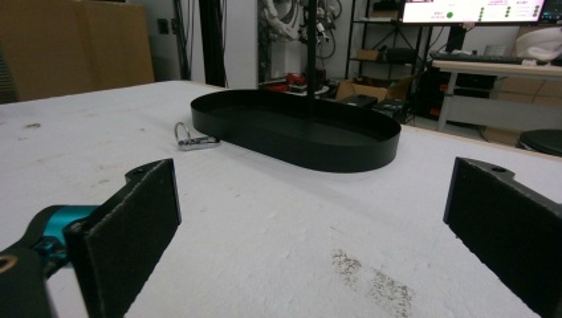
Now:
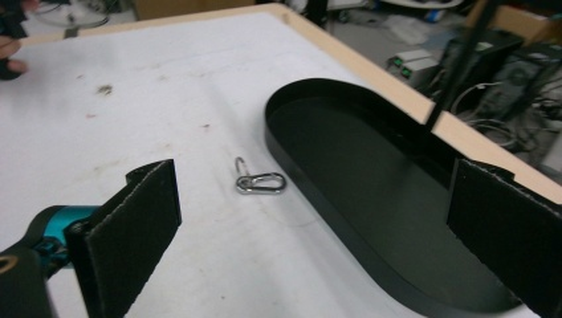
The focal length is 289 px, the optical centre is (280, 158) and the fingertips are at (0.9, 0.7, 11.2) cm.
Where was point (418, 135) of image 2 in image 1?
[307, 107]
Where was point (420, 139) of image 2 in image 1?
[309, 109]
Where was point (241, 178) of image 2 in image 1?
[181, 141]
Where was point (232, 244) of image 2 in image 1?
[185, 171]
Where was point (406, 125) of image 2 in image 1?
[295, 102]
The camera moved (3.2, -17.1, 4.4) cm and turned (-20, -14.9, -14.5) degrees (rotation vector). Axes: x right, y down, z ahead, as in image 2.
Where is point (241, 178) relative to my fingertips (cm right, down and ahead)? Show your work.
Same point in image 1: (181, 141)
Lens distortion: small
Without the rotation = (181, 141) rotated by (20, 14.9, 14.5) degrees = (275, 21)
Disparity in y = 21 − 178 = -157 px
Pixels from centre = 21 − 158 = -137 px
Depth = (focal length × move down − pixels from centre × move ahead) / disparity = (289 × (-17.1) − (-137) × 4.4) / (-157) = (-4941.9 − (-602.8)) / (-157) = -4339.1 / (-157) = 27.6 cm
Right of the camera = (x − centre x) × depth / focal length = (241 − 280) × 27.6 / 289 = -3.7 cm
Down from the camera = (y − centre y) × depth / focal length = (178 − 158) × 27.6 / 289 = 1.9 cm
From the fingertips = (right, down, depth) − fingertips = (-3.7, 1.9, 27.6) − (0.9, 0.7, 11.2) = (-4.6, 1.2, 16.4) cm
Between the fingers? no
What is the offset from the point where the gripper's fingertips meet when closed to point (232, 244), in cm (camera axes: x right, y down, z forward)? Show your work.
Same point in image 1: (185, 171)
Lens distortion: small
Without the rotation = (185, 171) rotated by (20, 14.9, 14.5) degrees = (273, 54)
Disparity in y = 54 − 244 = -190 px
Pixels from centre = 54 − 158 = -104 px
Depth = (focal length × move down − pixels from centre × move ahead) / disparity = (289 × (-17.1) − (-104) × 4.4) / (-190) = (-4941.9 − (-457.6)) / (-190) = -4484.3 / (-190) = 23.6 cm
Right of the camera = (x − centre x) × depth / focal length = (232 − 280) × 23.6 / 289 = -3.9 cm
Down from the camera = (y − centre y) × depth / focal length = (244 − 158) × 23.6 / 289 = 7.0 cm
From the fingertips = (right, down, depth) − fingertips = (-3.9, 7.0, 23.6) − (0.9, 0.7, 11.2) = (-4.8, 6.3, 12.4) cm
Between the fingers? no
